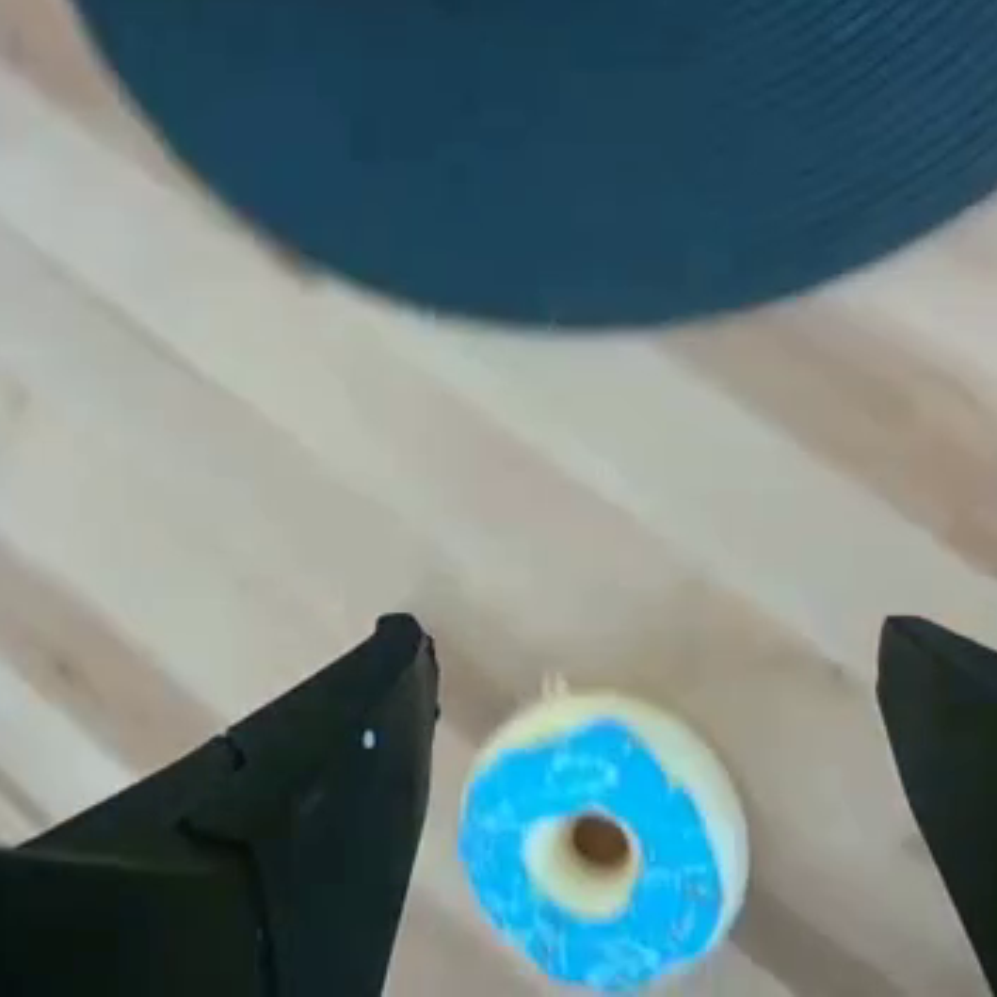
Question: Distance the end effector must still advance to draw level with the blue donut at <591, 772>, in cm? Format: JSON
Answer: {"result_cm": 10.0}

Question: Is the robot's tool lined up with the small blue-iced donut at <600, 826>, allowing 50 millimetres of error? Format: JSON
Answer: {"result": false}

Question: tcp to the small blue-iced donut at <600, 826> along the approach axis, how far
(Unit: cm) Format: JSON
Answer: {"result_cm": 9.9}

